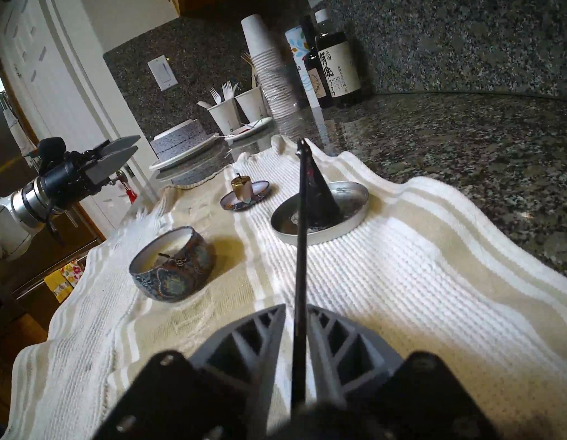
Prompt: Where along the depth axis is point (528,28), counting from the camera in millimetres? Number only.
Response: 235

Prompt: How far away from the viewer does the round metal lid seen at (348,216) sit in millimetres? Number only.
Response: 204

Prompt: From this vantage point, how far off is point (335,138) in millimetres? Number only.
Response: 418

Prompt: By how much does the camera's distance to point (390,230) exceed its distance to point (556,303) in millimetres? Number only.
Response: 68

